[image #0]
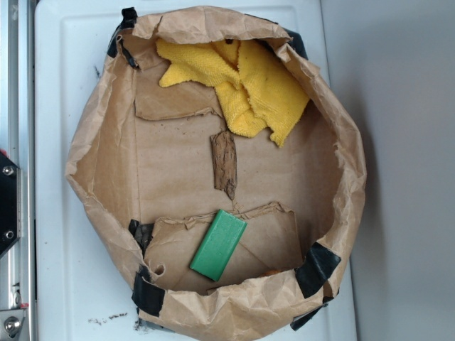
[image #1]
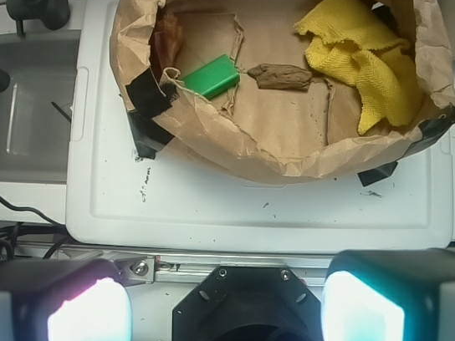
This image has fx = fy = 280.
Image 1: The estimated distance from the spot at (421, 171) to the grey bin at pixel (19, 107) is 0.448 metres.
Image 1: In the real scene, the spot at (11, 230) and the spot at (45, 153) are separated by 0.091 metres, point to point.
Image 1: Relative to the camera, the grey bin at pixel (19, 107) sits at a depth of 0.292 metres.
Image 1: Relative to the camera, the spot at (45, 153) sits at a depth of 0.286 metres.
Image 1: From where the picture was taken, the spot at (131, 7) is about 0.187 metres away.
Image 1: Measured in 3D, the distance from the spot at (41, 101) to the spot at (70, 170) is 0.092 metres.
